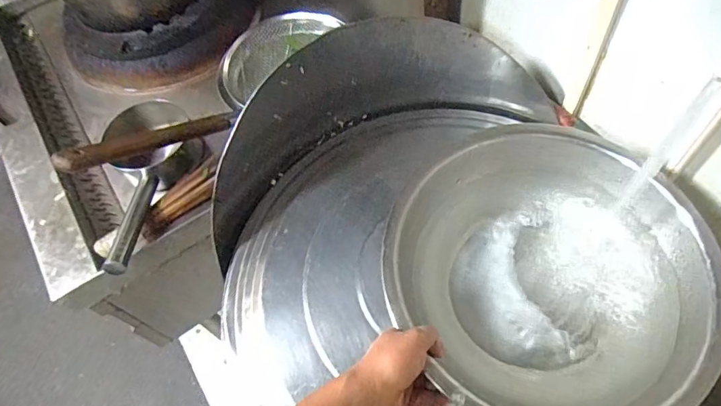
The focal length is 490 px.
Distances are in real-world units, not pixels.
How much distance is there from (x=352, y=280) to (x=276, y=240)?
0.14 metres

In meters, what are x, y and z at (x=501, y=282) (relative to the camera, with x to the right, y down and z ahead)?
(0.190, 0.106, 0.649)

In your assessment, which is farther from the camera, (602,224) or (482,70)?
(482,70)

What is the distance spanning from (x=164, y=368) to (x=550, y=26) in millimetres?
1465

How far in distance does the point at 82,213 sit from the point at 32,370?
1031 millimetres

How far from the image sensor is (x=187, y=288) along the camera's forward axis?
1020 mm

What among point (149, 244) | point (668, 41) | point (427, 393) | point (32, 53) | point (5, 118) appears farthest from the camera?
point (32, 53)

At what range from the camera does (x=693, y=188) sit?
0.67 metres

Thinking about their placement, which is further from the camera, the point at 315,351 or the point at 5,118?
the point at 5,118

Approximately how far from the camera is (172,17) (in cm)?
108.0

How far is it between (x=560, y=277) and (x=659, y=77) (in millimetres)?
298

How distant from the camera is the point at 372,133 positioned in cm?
85.4

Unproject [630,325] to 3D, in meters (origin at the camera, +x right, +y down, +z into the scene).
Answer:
(0.317, 0.143, 0.557)

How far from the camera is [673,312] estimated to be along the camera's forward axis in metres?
0.58

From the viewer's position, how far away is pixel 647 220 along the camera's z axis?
2.046 feet

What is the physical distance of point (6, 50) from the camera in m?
1.17

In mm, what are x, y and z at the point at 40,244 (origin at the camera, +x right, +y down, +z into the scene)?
(-545, 69, 888)

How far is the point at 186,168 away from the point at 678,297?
841 millimetres

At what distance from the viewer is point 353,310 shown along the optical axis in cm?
67.5

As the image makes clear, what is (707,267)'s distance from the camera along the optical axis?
54.5cm

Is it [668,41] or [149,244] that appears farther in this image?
[149,244]

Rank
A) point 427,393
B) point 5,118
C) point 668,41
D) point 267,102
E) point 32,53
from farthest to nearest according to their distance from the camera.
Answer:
point 32,53 → point 5,118 → point 267,102 → point 668,41 → point 427,393

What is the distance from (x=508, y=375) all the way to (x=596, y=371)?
0.11 m
